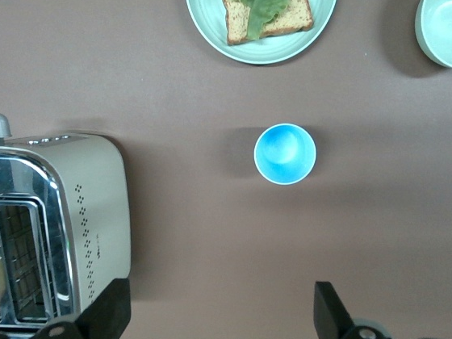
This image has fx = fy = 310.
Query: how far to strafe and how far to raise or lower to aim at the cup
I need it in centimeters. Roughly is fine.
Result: The move is 7 centimeters right and 8 centimeters up.
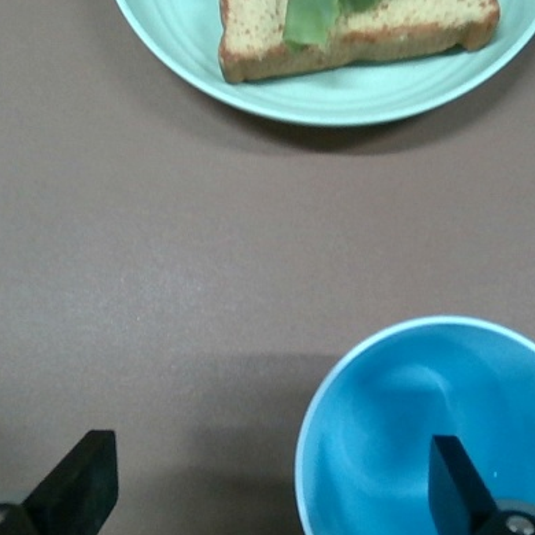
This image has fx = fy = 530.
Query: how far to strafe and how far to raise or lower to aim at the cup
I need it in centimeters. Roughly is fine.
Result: The move is 7 centimeters right and 2 centimeters up.
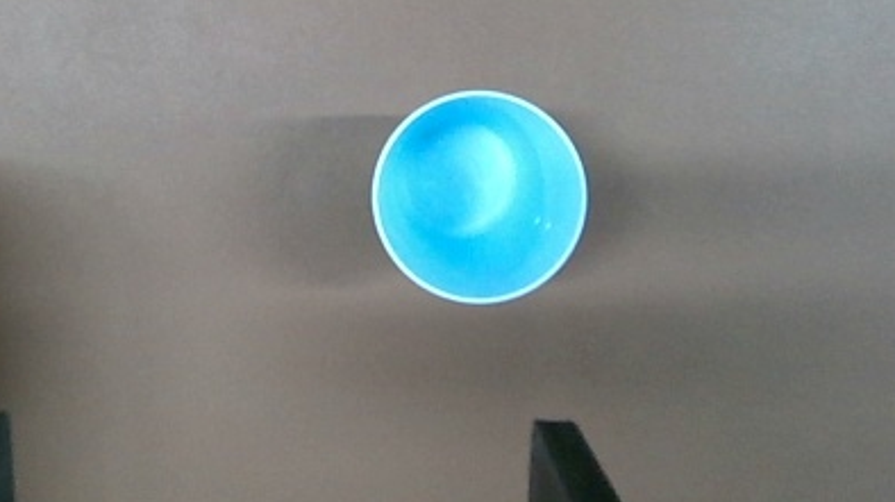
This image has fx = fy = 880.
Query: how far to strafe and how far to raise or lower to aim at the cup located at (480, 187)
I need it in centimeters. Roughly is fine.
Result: The move is 8 centimeters right and 2 centimeters up.
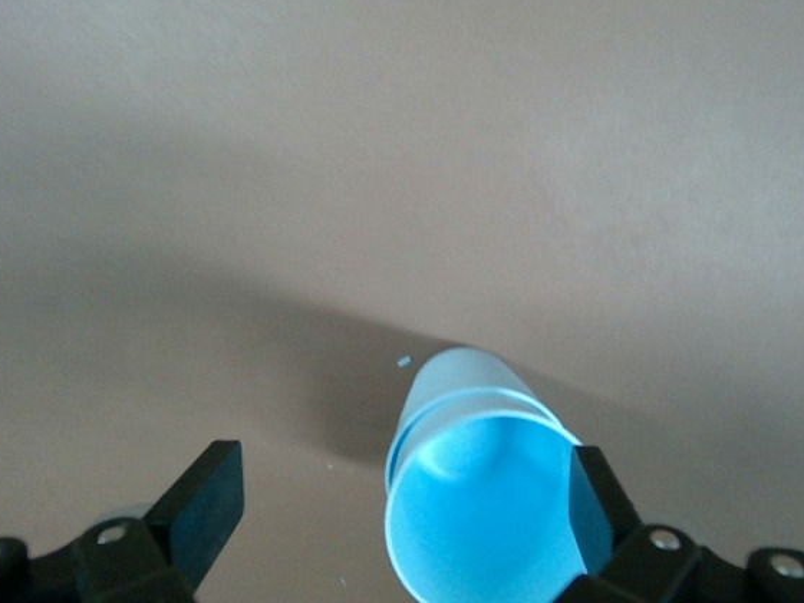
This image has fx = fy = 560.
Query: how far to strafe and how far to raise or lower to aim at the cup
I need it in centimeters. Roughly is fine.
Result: The move is 3 centimeters right and 6 centimeters down.
